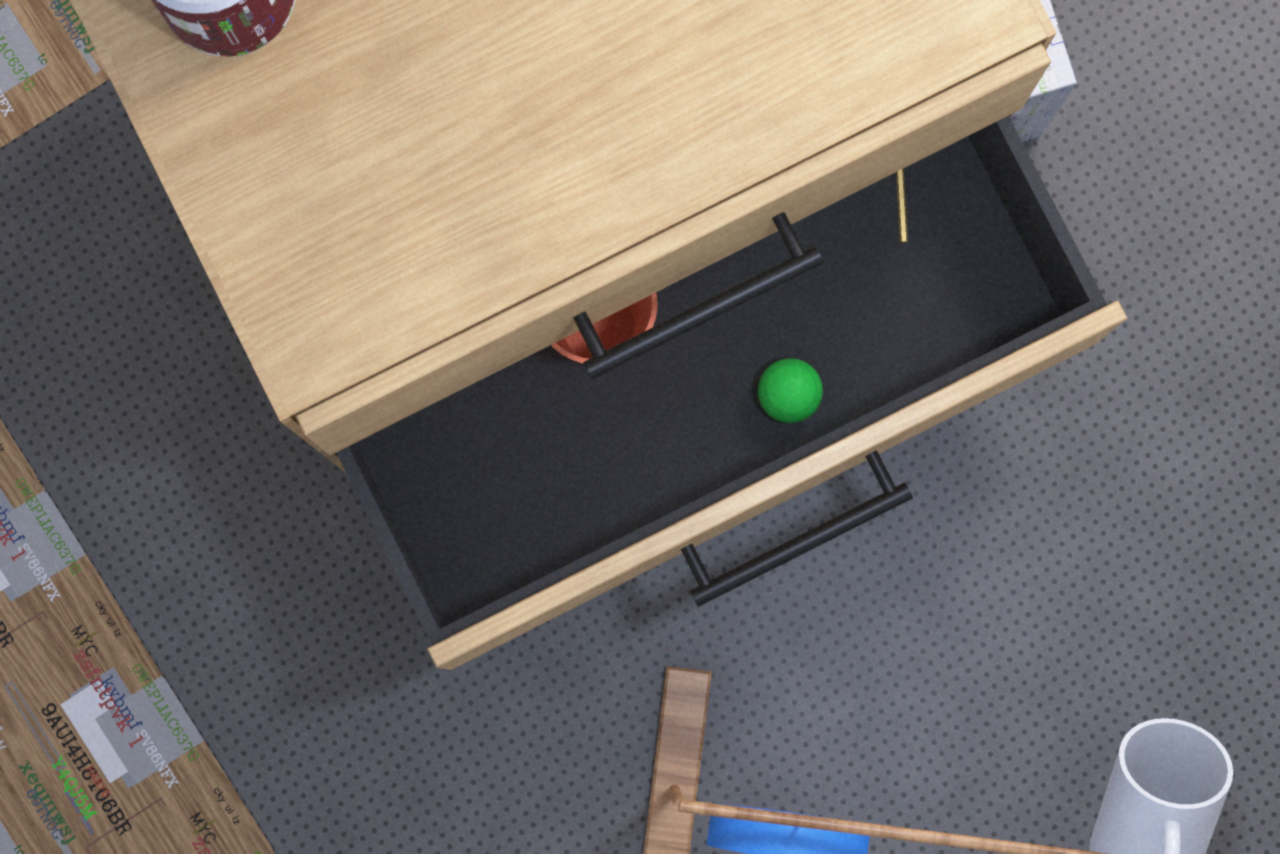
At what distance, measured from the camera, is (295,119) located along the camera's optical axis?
1620 millimetres

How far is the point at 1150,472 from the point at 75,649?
1.30m

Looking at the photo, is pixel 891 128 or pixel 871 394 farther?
pixel 871 394

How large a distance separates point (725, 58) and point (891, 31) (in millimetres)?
90

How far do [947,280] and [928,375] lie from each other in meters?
0.06

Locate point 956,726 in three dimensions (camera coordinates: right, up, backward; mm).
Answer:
(210, -199, -2012)

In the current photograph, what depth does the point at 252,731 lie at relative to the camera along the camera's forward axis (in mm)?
2012

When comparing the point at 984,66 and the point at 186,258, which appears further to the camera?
the point at 186,258

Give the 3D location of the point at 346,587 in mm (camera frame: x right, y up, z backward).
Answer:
(-196, -107, -2021)

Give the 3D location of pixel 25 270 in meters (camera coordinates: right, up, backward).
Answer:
(-0.414, 0.105, -2.041)

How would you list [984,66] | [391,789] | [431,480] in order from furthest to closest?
[391,789]
[431,480]
[984,66]

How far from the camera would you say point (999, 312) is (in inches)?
74.33

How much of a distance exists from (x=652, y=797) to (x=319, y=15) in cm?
62.2

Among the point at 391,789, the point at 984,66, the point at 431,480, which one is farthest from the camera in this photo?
the point at 391,789

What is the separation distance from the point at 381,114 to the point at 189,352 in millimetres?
462

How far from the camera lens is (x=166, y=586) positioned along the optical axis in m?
2.02

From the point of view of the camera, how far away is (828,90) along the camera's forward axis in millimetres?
1621

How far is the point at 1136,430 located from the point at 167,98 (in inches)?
28.96

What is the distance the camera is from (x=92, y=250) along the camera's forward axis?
2042 millimetres

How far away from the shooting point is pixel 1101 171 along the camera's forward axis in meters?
2.05

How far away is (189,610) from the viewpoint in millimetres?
2020

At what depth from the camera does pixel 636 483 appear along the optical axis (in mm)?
1879
